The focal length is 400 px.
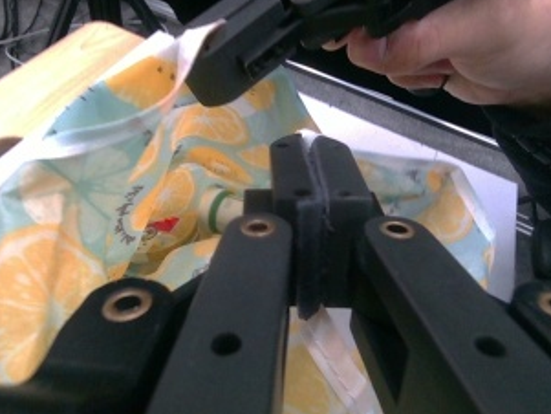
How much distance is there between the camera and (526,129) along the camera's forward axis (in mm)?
211

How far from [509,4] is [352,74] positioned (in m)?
1.573

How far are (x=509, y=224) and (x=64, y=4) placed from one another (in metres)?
1.490

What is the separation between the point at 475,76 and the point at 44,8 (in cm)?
185.8

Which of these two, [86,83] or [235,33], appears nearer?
[235,33]

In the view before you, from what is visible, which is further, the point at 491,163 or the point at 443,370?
the point at 491,163

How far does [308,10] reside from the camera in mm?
133

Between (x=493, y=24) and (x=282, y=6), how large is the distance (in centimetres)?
8.1

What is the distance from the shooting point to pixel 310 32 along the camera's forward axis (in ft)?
0.454

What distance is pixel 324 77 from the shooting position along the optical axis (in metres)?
1.676

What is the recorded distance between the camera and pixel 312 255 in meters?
0.081

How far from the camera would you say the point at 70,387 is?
0.044 m

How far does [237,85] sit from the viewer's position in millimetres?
142

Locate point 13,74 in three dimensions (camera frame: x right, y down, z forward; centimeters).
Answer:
(-30.6, -15.5, 46.2)

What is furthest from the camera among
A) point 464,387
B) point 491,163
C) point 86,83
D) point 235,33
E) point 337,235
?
point 491,163

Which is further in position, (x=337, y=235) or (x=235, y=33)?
(x=235, y=33)

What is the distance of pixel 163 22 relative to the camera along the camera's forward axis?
1.616m

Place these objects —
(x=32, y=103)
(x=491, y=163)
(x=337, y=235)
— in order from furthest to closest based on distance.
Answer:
(x=491, y=163), (x=32, y=103), (x=337, y=235)

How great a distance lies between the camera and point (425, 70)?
0.187 meters

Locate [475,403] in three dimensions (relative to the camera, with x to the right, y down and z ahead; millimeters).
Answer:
(21, 21, 42)

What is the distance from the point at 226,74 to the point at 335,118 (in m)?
0.376

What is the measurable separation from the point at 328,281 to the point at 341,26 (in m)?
0.094

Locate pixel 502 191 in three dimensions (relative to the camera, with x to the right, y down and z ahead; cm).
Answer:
(27.1, -1.9, 47.0)
